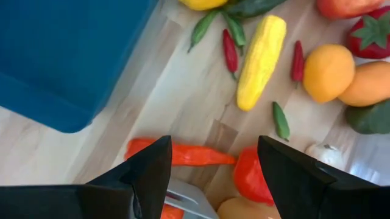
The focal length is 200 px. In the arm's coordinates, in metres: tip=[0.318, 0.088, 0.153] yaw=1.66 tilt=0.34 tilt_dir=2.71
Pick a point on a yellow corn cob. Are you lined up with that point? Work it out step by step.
Yellow corn cob: at (261, 60)
Going straight down, the gripper lands at: (184, 119)
Offset right in the picture ≈ 0.090 m
Offset up in the picture ≈ 0.073 m
Picture right, in the arm's axes = (cos(yaw), sin(yaw)) = (cos(1.66), sin(1.66)) = (-0.089, 0.996)
Picture up, in the arm's axes = (-sin(yaw), cos(yaw)) = (-0.996, -0.089)
Move = offset right × picture right + offset up × picture up = 0.090 × (-0.089, 0.996) + 0.073 × (-0.996, -0.089) = (-0.081, 0.083) m
Goal = tip + move = (0.318, 0.088) + (-0.081, 0.083) = (0.237, 0.171) m
Distance to move = √((-0.081)² + 0.083²) = 0.116 m
Lined up (within 0.02 m)? 0.116 ≥ 0.02, so no
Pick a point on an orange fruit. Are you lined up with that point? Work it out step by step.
Orange fruit: at (328, 72)
Going straight down, the gripper lands at: (184, 119)
Offset right in the picture ≈ 0.174 m
Offset up in the picture ≈ 0.060 m
Picture right, in the arm's axes = (cos(yaw), sin(yaw)) = (cos(1.66), sin(1.66)) = (-0.089, 0.996)
Picture up, in the arm's axes = (-sin(yaw), cos(yaw)) = (-0.996, -0.089)
Move = offset right × picture right + offset up × picture up = 0.174 × (-0.089, 0.996) + 0.060 × (-0.996, -0.089) = (-0.075, 0.168) m
Goal = tip + move = (0.318, 0.088) + (-0.075, 0.168) = (0.243, 0.256) m
Distance to move = √((-0.075)² + 0.168²) = 0.184 m
Lined up (within 0.02 m)? 0.184 ≥ 0.02, so no
